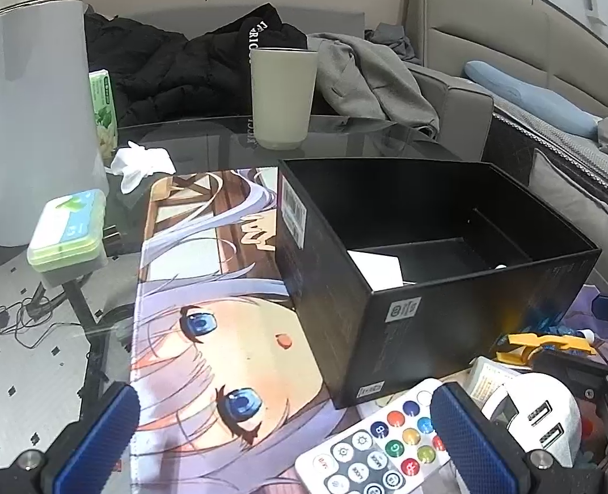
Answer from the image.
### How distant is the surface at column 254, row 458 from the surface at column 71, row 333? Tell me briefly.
I'd say 5.2 inches.

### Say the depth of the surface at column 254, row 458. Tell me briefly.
Looks like 4.9 inches.

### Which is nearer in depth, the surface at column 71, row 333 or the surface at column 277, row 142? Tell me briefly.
The surface at column 71, row 333 is nearer.

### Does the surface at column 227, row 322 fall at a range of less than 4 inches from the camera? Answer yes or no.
no

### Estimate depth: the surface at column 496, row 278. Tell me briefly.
Approximately 5.0 inches.

